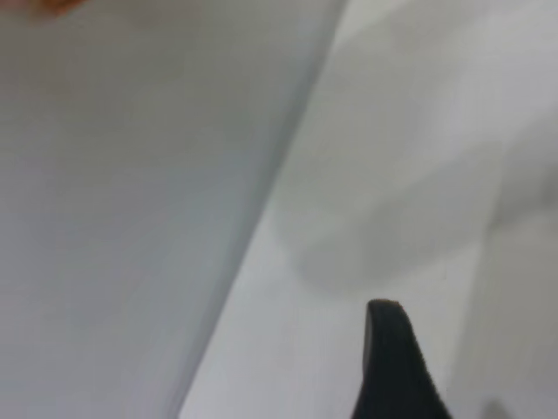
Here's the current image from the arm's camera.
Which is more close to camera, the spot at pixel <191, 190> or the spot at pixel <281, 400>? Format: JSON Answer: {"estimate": "spot at pixel <281, 400>"}
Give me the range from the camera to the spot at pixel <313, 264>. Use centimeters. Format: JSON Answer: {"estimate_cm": 40.0}
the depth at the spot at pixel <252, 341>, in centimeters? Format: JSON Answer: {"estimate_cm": 40.0}
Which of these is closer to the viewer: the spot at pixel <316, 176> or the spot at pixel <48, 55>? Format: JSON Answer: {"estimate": "spot at pixel <48, 55>"}
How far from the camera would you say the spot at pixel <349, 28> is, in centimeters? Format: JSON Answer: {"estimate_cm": 49.4}
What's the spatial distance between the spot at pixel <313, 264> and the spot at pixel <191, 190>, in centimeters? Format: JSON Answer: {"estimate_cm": 11.5}
